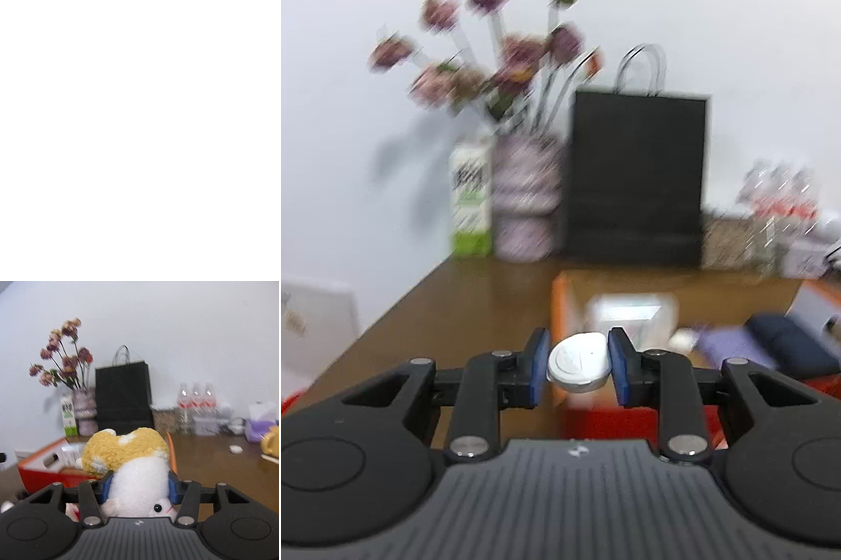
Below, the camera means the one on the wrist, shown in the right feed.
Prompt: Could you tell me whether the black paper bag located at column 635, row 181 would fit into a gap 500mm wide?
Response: Yes

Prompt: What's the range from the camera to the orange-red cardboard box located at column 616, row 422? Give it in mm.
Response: About 206mm

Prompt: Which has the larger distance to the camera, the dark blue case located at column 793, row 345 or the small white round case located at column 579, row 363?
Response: The dark blue case

